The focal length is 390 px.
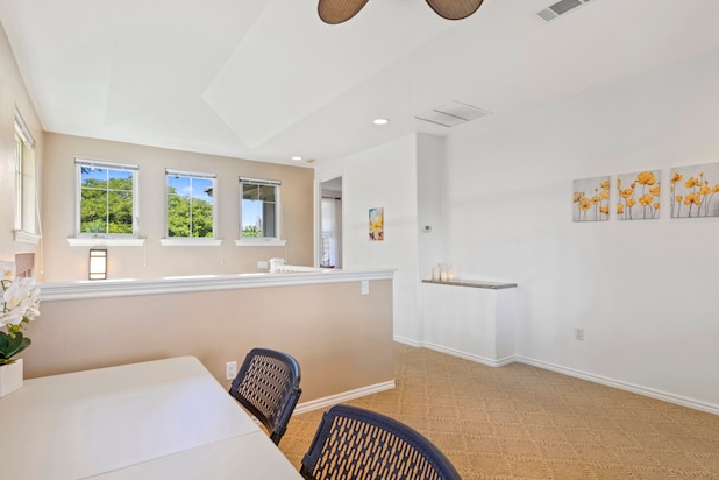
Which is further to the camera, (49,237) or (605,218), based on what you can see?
(49,237)

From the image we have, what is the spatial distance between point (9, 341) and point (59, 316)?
58 centimetres

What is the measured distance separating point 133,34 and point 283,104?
1511 mm

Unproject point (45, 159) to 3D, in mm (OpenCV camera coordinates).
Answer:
(-3755, -968, 4620)

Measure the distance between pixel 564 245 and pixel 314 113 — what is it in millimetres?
2839

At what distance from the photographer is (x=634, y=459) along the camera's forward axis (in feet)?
7.41

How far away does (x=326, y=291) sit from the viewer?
9.77ft

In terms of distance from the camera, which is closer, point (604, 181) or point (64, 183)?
point (604, 181)

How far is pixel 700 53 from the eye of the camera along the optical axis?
2.91m

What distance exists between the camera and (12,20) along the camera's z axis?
8.08 ft

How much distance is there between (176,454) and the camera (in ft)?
3.33

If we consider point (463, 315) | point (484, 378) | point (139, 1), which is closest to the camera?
point (139, 1)

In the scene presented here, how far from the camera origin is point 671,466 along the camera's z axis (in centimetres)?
219

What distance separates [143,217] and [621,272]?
18.3ft

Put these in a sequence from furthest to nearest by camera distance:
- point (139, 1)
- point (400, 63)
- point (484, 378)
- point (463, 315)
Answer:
point (463, 315), point (484, 378), point (400, 63), point (139, 1)

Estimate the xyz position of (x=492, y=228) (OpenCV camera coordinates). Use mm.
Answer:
(1521, -126, 4431)

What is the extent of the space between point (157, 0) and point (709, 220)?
4.22 metres

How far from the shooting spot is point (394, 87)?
344cm

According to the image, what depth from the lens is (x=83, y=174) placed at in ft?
16.1

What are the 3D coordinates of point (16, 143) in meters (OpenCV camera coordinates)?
(-3.12, -0.87, 3.51)

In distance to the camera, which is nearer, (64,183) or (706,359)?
(706,359)

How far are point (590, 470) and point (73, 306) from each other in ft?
9.62

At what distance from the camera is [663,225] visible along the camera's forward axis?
10.3ft
